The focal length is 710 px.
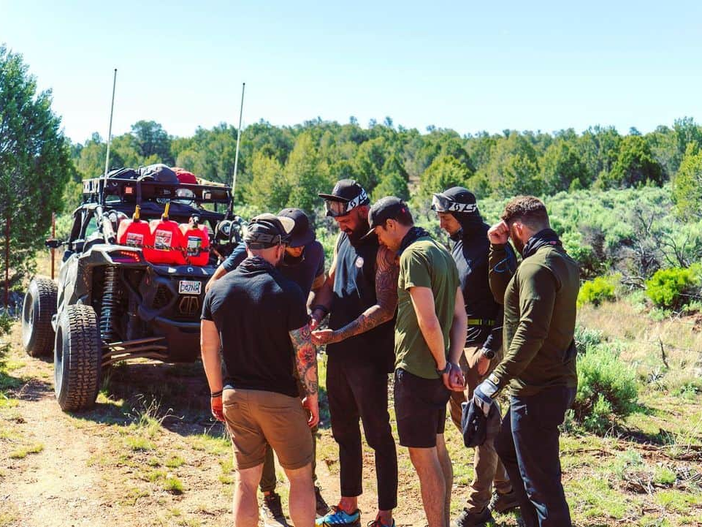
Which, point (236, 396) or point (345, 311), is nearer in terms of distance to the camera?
point (236, 396)

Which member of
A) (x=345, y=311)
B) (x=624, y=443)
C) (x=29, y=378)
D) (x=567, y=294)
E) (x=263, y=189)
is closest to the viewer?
(x=567, y=294)

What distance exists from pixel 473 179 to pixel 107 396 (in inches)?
1601

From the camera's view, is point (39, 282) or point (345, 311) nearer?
point (345, 311)

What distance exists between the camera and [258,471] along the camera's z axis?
376 cm

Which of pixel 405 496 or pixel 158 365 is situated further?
pixel 158 365

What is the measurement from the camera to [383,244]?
171 inches

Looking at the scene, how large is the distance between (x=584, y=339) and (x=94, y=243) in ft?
20.0

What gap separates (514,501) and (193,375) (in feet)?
15.5

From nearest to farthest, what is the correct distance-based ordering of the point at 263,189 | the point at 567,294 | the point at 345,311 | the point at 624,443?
1. the point at 567,294
2. the point at 345,311
3. the point at 624,443
4. the point at 263,189

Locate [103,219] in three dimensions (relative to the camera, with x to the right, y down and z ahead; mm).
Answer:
(-2562, -454, 7328)

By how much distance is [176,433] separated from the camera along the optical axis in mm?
6273

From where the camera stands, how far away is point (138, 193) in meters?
7.37

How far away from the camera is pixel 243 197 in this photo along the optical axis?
4989cm

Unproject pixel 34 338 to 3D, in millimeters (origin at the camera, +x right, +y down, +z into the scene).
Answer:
(-3826, 901, 8561)

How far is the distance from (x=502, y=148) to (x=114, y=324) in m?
54.7

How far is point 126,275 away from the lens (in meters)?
6.97

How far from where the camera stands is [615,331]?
33.8ft

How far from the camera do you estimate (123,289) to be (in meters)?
7.12

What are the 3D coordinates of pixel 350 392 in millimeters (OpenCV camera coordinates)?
(-5, 805, 4426)

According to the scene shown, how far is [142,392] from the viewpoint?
7406 millimetres

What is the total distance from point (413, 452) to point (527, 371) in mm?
821

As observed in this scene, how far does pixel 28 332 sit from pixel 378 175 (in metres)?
46.0
